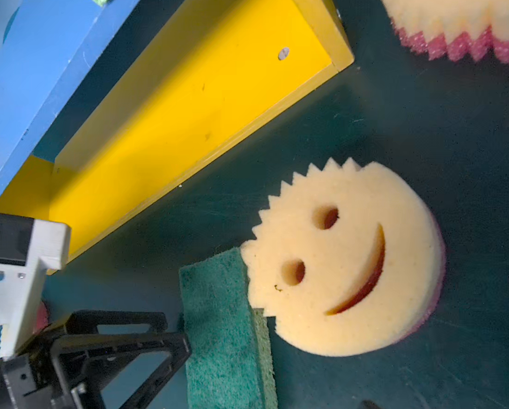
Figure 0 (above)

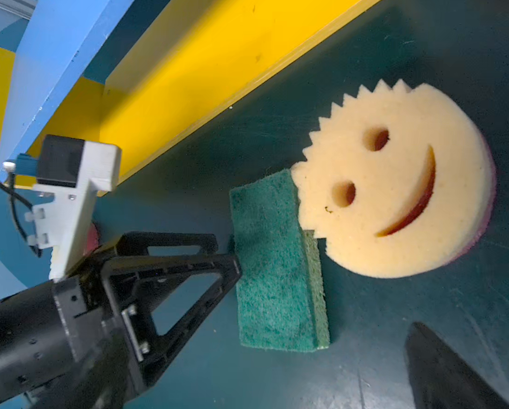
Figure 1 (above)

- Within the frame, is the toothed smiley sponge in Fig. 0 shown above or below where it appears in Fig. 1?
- below
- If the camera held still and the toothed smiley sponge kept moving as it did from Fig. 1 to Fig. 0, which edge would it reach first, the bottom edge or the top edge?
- the bottom edge
